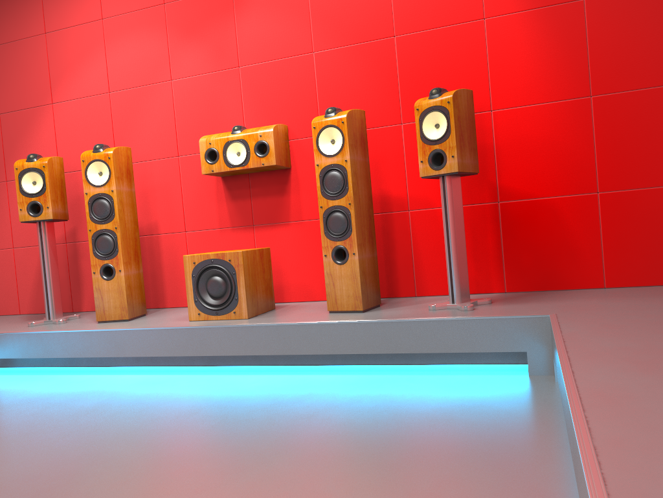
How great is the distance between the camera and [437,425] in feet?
6.24

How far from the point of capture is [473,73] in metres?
3.16

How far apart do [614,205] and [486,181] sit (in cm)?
65

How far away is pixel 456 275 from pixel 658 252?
3.54 ft

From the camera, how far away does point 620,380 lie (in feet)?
4.53

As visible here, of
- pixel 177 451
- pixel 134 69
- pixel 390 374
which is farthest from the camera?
pixel 134 69

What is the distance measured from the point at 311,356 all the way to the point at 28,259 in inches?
101

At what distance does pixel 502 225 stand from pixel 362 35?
1364mm

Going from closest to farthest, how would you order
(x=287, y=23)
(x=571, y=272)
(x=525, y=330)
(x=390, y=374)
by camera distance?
(x=525, y=330) → (x=390, y=374) → (x=571, y=272) → (x=287, y=23)

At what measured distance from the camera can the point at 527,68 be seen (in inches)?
121

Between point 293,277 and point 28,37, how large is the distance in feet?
8.68

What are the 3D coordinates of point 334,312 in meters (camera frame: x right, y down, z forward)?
(0.02, 0.33, 2.96)

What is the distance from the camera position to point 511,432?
5.83 feet

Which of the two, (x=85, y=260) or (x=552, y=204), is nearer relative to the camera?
(x=552, y=204)

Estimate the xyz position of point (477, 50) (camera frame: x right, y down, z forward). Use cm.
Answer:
(80, -109, 315)

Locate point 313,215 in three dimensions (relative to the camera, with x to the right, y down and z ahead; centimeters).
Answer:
(-11, -20, 351)

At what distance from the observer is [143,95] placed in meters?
3.85

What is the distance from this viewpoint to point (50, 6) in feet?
13.3

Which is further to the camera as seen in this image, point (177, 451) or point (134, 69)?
point (134, 69)

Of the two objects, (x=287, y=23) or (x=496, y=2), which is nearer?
(x=496, y=2)

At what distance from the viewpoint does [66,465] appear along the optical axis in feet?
6.00

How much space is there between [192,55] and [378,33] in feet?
4.05

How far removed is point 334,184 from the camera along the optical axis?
9.49 ft
